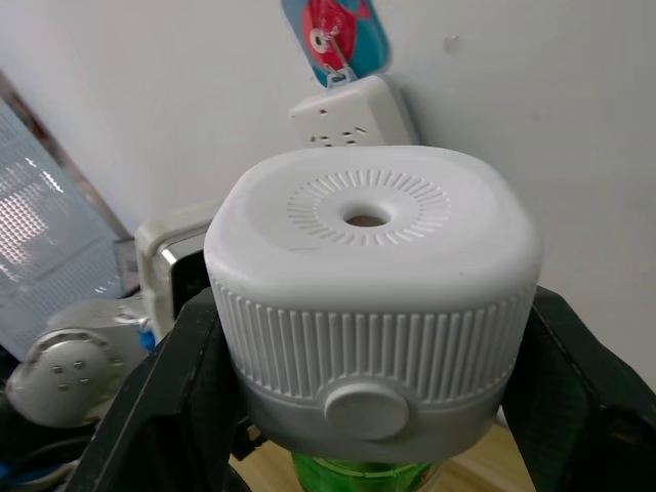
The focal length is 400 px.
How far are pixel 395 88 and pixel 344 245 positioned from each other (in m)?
0.201

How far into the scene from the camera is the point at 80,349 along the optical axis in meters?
0.223

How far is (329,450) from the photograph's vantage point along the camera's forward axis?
71mm

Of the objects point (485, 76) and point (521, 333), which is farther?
point (485, 76)

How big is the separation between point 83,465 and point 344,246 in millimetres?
48

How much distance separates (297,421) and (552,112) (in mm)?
195

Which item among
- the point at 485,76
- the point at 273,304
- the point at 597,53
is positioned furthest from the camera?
the point at 485,76

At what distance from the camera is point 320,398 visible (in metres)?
0.064

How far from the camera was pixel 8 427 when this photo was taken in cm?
23.1

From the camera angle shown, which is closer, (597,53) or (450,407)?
(450,407)

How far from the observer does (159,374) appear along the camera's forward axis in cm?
6.2

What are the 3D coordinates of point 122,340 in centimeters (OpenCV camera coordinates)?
(-11.9, 5.6, 23.0)

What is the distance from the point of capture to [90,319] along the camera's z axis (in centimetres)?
23.6

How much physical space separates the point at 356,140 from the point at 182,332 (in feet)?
0.668

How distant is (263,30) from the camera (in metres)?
0.290

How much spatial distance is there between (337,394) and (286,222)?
0.029 m

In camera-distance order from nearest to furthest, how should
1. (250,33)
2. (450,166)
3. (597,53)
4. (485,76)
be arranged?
(450,166) < (597,53) < (485,76) < (250,33)

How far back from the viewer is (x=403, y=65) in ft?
0.767

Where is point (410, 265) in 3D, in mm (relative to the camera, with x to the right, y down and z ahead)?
(12, 3, 58)

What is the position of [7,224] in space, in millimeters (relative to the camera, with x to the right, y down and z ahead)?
(-911, -54, 1121)

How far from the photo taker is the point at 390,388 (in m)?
0.062

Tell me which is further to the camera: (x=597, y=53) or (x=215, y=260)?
(x=597, y=53)

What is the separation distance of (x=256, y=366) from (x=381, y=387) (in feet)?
0.068
